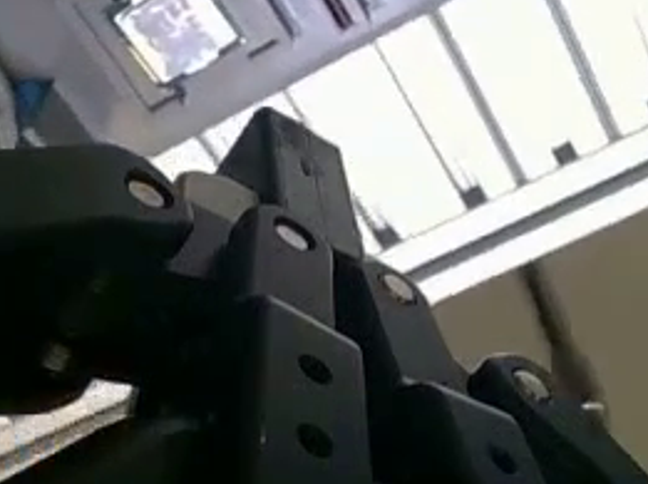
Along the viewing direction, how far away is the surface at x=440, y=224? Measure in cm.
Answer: 41.3 cm.
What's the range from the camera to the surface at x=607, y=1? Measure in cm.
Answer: 36.3 cm.
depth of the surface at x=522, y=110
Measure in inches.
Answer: 15.2 in.
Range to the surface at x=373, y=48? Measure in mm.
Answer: 368 mm.
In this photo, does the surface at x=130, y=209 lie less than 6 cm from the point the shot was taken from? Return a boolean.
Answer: False
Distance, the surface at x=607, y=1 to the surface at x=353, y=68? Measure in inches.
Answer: 3.7 in.
